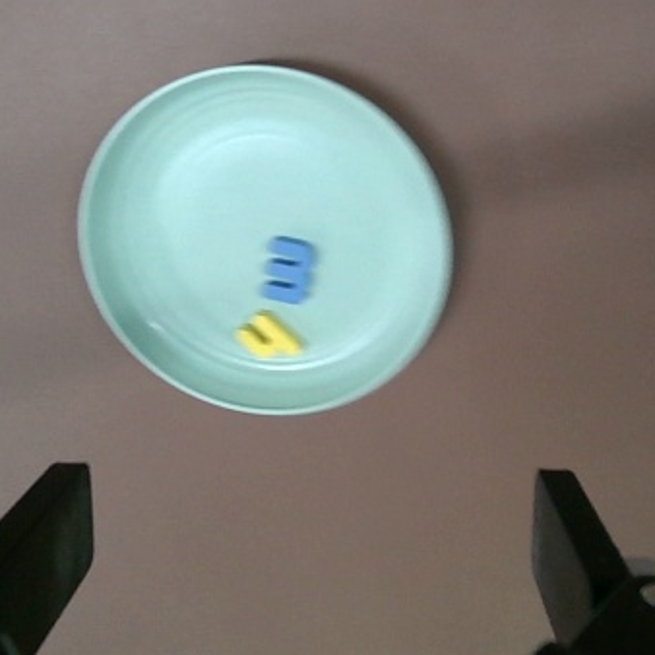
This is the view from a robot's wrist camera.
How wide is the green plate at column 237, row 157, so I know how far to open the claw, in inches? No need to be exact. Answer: Just about 8 in.
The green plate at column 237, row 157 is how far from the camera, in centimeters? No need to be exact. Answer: It's 41 cm away.
